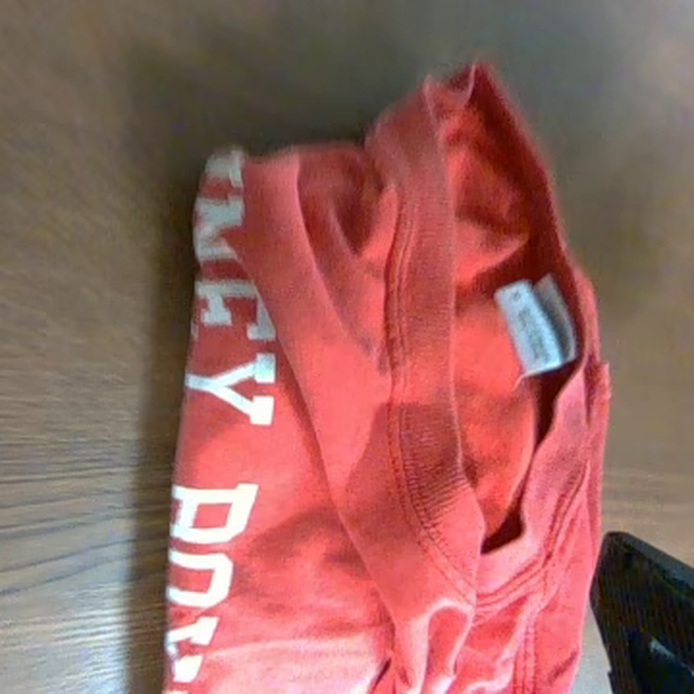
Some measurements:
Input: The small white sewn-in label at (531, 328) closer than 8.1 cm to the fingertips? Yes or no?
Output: No
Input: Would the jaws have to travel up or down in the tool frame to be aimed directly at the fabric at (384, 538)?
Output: Down
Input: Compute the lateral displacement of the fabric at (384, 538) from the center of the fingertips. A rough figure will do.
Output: 3 cm to the right
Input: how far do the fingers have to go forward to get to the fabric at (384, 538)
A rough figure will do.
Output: 8 cm
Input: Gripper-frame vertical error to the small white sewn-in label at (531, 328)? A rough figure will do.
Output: 2 cm down
